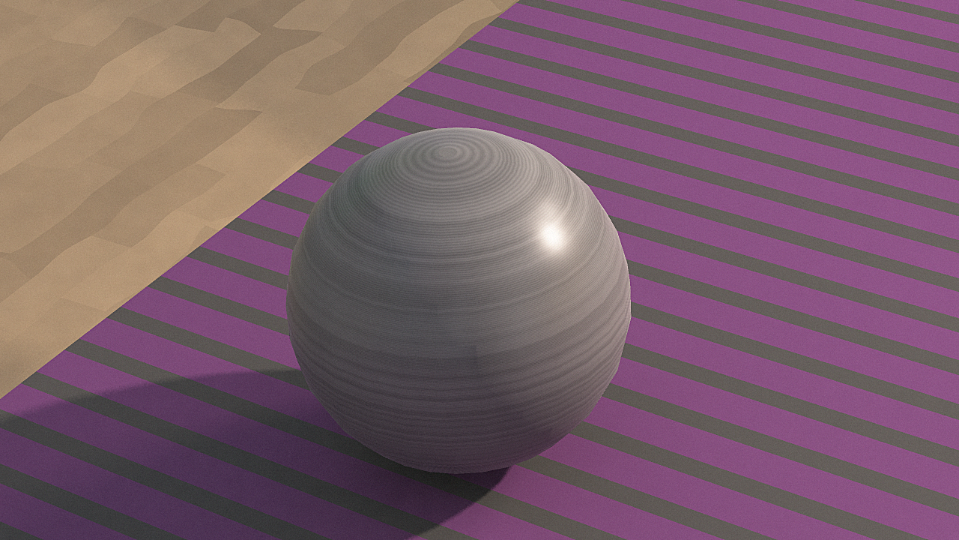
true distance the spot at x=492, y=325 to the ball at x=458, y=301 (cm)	0.8
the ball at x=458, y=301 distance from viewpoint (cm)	44.9
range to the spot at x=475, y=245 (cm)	45.1
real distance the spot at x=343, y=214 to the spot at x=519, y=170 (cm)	3.4
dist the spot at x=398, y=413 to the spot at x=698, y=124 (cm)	16.8
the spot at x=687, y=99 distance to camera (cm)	61.0
